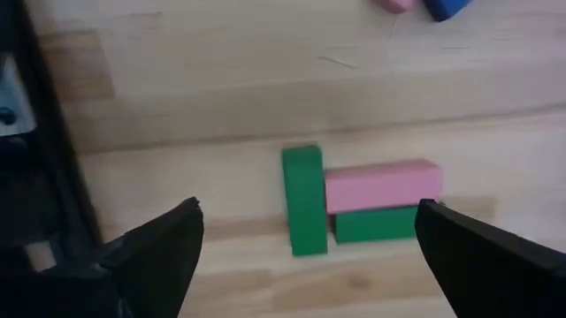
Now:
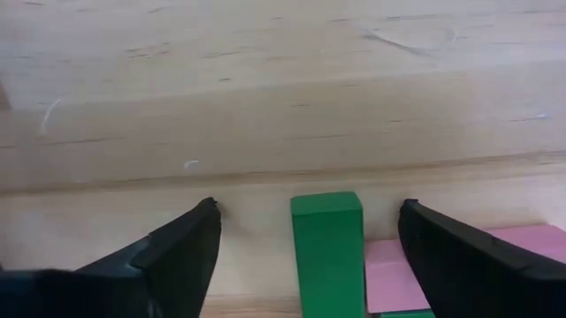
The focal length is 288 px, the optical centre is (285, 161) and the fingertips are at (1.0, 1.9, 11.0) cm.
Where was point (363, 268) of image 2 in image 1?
[323, 187]
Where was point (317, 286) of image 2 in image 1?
[298, 208]
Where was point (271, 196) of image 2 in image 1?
[269, 149]
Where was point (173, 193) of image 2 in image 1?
[211, 149]
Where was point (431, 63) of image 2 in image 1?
[355, 72]
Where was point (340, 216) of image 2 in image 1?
[309, 161]
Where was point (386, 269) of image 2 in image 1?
[338, 183]
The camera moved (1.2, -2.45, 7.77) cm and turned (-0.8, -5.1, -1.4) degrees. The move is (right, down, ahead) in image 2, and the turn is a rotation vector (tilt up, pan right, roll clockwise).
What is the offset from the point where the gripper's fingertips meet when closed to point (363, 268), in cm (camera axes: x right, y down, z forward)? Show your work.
Same point in image 1: (323, 187)
Lens distortion: small
With the camera's turn undone = (323, 187) rotated by (0.8, 5.1, 1.4) degrees = (349, 185)
Disparity in y = 185 − 268 = -83 px
Pixels from centre = 185 − 161 = 24 px
Depth = (focal length × move down − pixels from centre × move ahead) ÷ disparity = (288 × (-2.45) − 24 × 7.77) ÷ (-83) = (-705.6 − 186.48) ÷ (-83) = -892.08 ÷ (-83) = 10.7 cm
Right of the camera = (x − centre x) × depth ÷ focal length = (363 − 285) × 10.7 ÷ 288 = 2.9 cm
Down from the camera = (y − centre y) × depth ÷ focal length = (268 − 161) × 10.7 ÷ 288 = 4.0 cm
Offset = (right, down, depth) − fingertips = (2.9, 4.0, 10.7) − (1.0, 1.9, 11.0) = (1.9, 2.1, -0.3) cm
Between the fingers? no
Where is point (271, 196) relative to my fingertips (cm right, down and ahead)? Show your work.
Same point in image 1: (269, 149)
Lens distortion: small
With the camera's turn undone = (269, 149) rotated by (0.8, 5.1, 1.4) degrees = (295, 145)
Disparity in y = 145 − 196 = -51 px
Pixels from centre = 145 − 161 = -16 px
Depth = (focal length × move down − pixels from centre × move ahead) ÷ disparity = (288 × (-2.45) − (-16) × 7.77) ÷ (-51) = (-705.6 − (-124.32)) ÷ (-51) = -581.28 ÷ (-51) = 11.4 cm
Right of the camera = (x − centre x) × depth ÷ focal length = (271 − 285) × 11.4 ÷ 288 = -0.6 cm
Down from the camera = (y − centre y) × depth ÷ focal length = (196 − 161) × 11.4 ÷ 288 = 1.4 cm
Offset = (right, down, depth) − fingertips = (-0.6, 1.4, 11.4) − (1.0, 1.9, 11.0) = (-1.6, -0.5, 0.4) cm
Between the fingers? maybe
